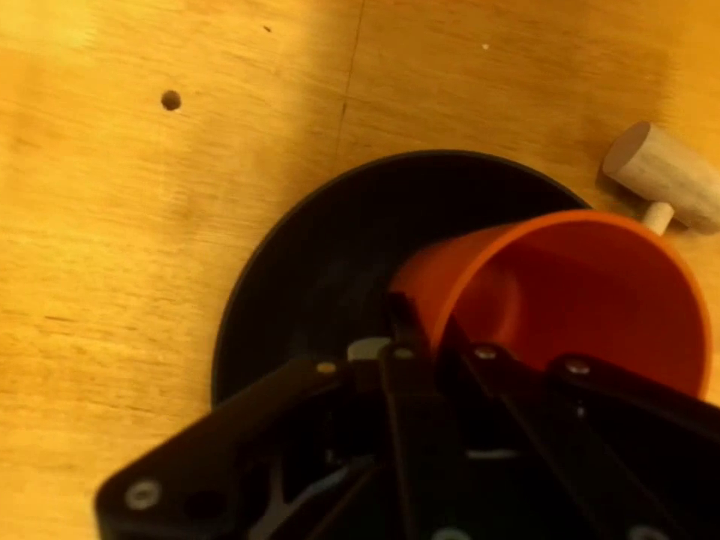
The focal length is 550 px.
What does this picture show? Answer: A dark gripper is at the rim of an orange cup tipped over a round black dish, with a wooden mallet-like piece nearby on a wooden surface.
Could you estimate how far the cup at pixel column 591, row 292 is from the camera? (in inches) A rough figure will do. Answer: 8
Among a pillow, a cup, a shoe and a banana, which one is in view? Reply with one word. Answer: Cup
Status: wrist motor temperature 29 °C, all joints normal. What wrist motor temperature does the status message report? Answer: The wrist motor temperature is 29 °C.
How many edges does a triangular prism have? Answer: Nine edges
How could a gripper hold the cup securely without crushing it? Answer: Pinch its rim gently
